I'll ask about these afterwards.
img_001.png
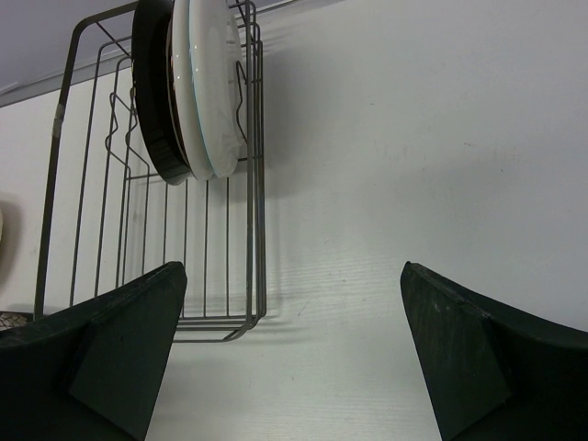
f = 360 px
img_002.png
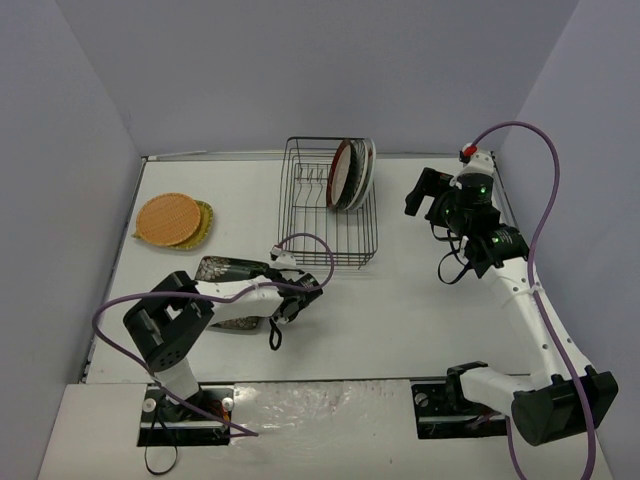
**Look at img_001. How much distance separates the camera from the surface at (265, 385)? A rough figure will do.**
40 centimeters

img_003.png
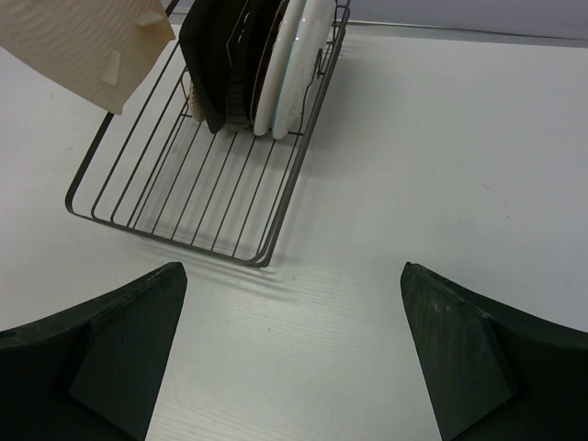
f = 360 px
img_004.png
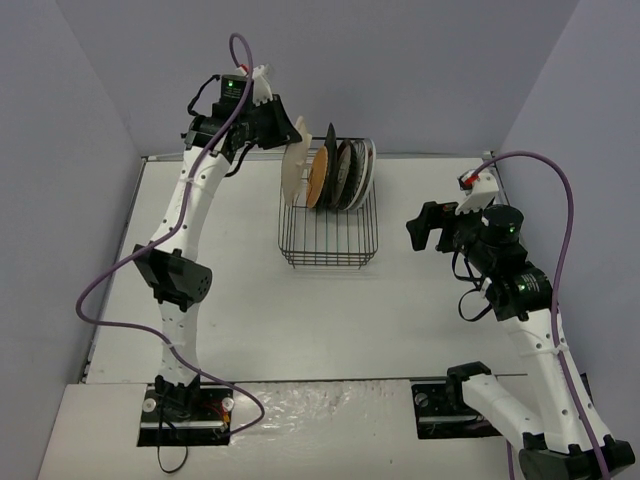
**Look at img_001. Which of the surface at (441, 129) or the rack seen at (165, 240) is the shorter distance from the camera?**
The surface at (441, 129)

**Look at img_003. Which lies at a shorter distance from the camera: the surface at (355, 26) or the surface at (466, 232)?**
The surface at (466, 232)

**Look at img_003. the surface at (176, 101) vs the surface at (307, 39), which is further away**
The surface at (176, 101)

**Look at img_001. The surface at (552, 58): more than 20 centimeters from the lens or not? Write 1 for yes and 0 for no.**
1

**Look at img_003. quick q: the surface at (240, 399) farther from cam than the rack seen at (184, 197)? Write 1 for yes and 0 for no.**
0

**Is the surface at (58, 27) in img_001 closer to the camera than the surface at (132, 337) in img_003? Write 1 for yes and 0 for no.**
0

